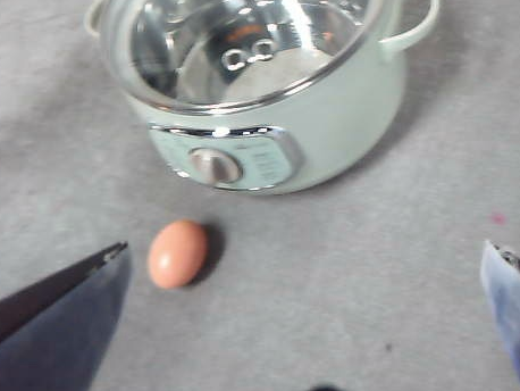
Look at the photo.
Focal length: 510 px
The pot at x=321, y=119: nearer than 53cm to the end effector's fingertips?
yes
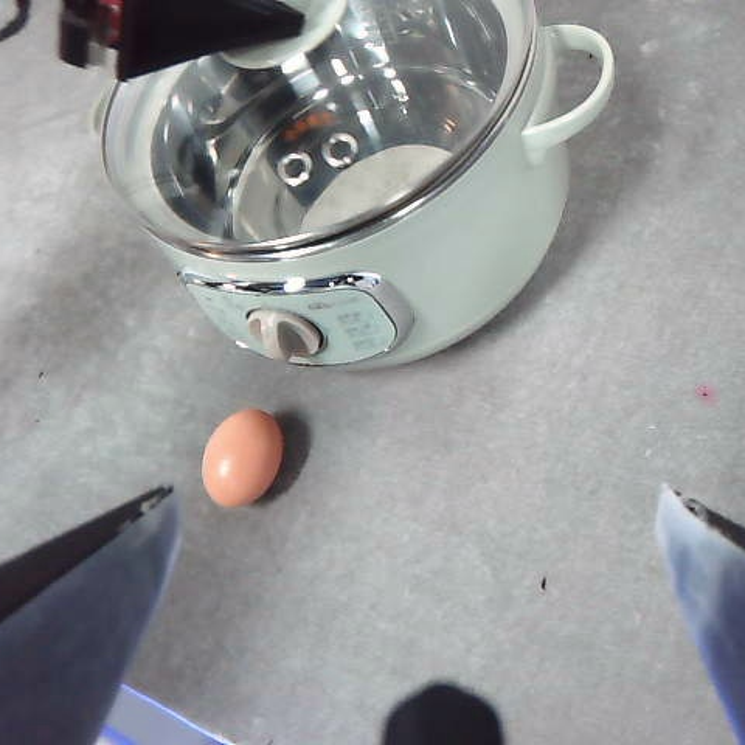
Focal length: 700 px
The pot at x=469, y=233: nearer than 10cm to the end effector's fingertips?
no
